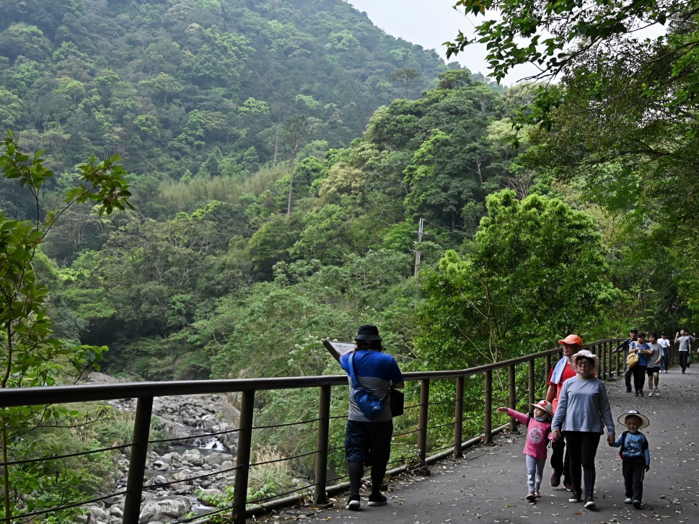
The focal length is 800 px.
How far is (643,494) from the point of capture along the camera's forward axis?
794 cm

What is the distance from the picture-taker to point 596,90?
1028 cm

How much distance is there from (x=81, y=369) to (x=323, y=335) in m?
26.1

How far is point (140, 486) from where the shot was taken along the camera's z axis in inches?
198

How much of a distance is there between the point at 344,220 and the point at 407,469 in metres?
46.3

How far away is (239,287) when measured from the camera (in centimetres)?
5501

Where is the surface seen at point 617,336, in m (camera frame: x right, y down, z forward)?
(9.78, 2.73, 28.83)

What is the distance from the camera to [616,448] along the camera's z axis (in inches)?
437

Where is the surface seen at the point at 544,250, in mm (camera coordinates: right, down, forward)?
(5599, -329, 22754)

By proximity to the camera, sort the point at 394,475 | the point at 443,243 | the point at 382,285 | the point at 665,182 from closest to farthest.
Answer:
the point at 394,475 → the point at 665,182 → the point at 382,285 → the point at 443,243

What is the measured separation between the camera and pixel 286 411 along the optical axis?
1162 inches

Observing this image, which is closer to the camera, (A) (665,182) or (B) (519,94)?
(A) (665,182)

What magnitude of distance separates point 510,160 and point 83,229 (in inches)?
1535

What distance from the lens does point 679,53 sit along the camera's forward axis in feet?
40.3

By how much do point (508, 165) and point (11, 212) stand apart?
159ft

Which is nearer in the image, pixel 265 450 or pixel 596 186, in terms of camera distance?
pixel 596 186

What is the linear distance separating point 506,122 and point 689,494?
3785 centimetres

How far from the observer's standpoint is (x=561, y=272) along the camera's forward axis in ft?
74.2

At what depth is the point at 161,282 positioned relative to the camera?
5732 cm

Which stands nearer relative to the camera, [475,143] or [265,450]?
[265,450]

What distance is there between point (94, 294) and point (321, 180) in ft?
73.1

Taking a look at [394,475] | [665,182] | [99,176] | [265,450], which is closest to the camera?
[99,176]

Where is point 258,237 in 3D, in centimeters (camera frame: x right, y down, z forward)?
(-643, -173, 5724)
